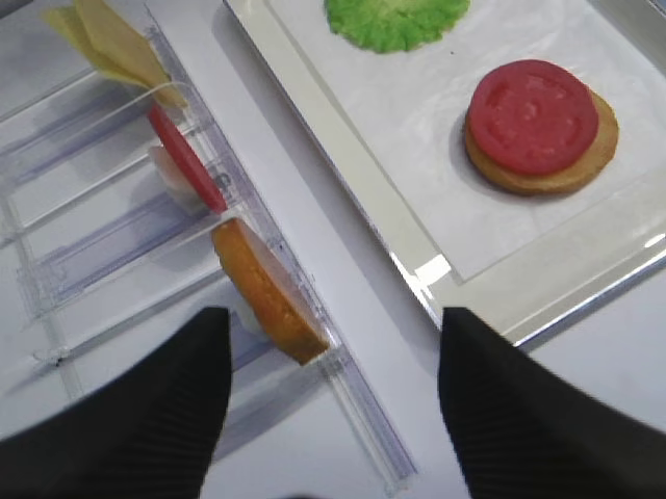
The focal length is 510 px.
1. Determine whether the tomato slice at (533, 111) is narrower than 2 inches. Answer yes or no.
no
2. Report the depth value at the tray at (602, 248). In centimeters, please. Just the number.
33.2
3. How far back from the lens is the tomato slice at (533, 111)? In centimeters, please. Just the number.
34.3
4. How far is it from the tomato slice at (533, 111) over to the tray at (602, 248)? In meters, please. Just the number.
0.100
